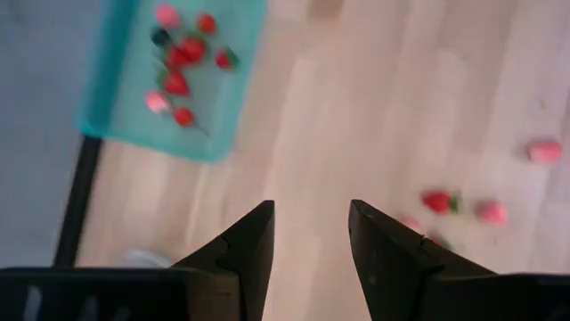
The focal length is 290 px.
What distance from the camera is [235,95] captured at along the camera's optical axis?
0.40m

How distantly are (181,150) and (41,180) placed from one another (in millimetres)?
209

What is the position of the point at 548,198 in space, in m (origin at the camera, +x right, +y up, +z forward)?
(0.352, -0.047, 0.386)

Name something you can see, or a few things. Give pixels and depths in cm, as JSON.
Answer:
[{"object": "tupperware", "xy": [207, 100], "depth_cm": 40.2}]

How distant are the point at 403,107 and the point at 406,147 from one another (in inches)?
2.19

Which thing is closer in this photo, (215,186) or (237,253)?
(237,253)

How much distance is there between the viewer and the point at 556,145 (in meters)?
0.37

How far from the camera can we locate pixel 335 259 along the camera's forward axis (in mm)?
387

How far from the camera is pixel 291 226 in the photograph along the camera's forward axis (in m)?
0.39

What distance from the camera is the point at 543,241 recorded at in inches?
15.08

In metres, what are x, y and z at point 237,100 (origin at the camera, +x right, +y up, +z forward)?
(-0.070, 0.088, 0.402)

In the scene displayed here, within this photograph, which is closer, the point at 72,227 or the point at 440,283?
the point at 440,283

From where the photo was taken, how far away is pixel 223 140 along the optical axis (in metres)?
0.40

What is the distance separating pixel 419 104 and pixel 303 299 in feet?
1.01

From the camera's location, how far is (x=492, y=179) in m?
0.39

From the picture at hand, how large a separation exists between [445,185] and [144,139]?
1.375 feet

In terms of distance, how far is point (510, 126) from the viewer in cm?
39.2
